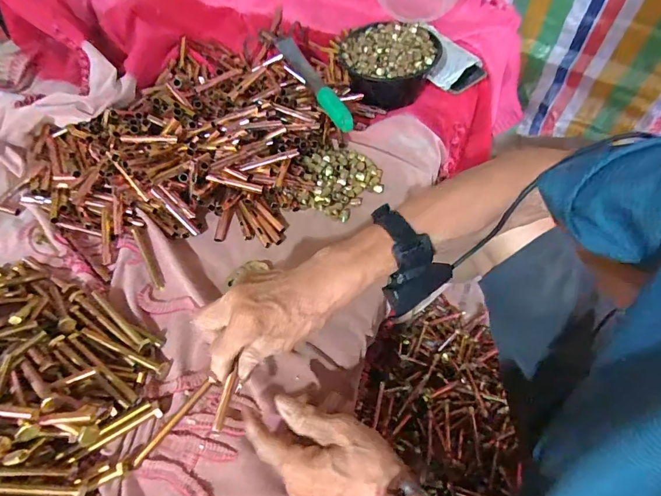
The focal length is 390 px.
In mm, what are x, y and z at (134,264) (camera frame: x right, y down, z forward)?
(-252, 21, 496)

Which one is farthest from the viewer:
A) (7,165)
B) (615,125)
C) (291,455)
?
(615,125)

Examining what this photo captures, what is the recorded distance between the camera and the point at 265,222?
1.739 feet

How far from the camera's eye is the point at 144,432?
0.387 meters

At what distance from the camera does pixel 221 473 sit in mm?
359

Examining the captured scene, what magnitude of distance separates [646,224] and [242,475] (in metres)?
0.394

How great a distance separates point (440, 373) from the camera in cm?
78.4

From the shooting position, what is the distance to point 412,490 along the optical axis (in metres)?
0.295

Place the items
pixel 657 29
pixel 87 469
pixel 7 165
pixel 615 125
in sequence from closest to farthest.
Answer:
pixel 87 469 < pixel 7 165 < pixel 657 29 < pixel 615 125

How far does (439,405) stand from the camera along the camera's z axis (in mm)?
720

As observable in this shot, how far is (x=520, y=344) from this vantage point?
515mm

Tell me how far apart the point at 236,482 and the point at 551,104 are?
0.971 metres

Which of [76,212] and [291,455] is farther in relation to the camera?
[76,212]

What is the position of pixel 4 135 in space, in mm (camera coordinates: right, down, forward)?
(-488, -168, 578)

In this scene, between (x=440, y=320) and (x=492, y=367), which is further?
(x=440, y=320)

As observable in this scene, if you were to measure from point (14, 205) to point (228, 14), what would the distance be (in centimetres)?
56.1

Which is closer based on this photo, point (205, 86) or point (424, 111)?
point (205, 86)

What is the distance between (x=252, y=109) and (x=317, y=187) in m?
0.150

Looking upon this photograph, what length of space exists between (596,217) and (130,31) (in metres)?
0.892

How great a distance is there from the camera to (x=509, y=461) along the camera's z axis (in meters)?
0.648

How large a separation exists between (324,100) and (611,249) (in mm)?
435

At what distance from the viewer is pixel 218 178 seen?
0.530 meters

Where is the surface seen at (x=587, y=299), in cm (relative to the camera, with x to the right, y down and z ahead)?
(30.3, 6.1, 45.4)
